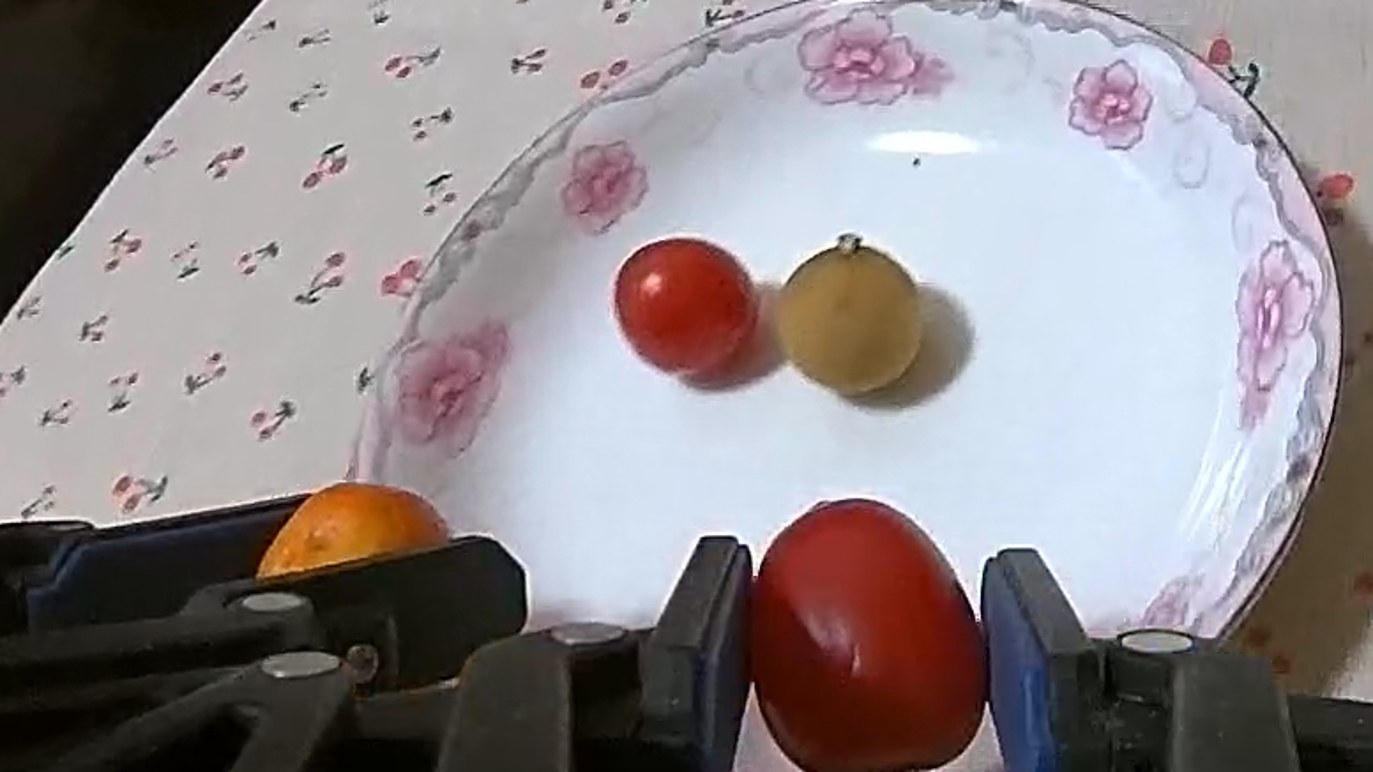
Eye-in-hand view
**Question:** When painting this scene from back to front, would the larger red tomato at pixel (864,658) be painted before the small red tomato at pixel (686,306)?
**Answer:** no

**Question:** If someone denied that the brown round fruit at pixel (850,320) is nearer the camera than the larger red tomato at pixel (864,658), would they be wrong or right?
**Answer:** right

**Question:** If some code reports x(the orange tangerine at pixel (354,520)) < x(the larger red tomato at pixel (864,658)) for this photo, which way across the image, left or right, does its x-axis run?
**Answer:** right

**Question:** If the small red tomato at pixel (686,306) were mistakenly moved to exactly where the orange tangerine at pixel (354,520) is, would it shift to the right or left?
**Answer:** left

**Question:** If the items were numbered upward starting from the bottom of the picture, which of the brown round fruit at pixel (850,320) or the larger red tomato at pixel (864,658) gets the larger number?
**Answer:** the brown round fruit

